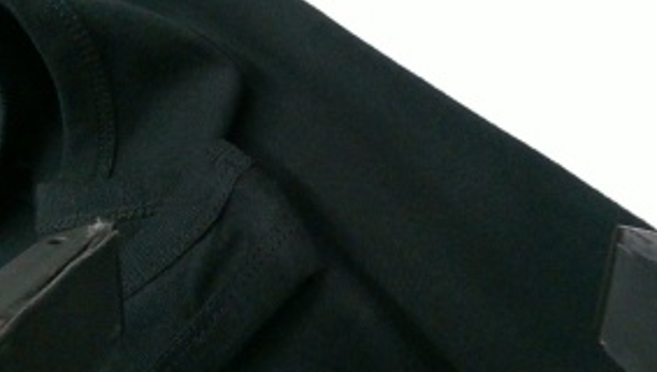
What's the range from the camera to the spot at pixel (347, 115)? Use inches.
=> approximately 7.4 inches
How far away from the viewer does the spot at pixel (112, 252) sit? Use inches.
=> approximately 3.3 inches
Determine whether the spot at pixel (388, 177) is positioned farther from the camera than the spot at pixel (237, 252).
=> yes
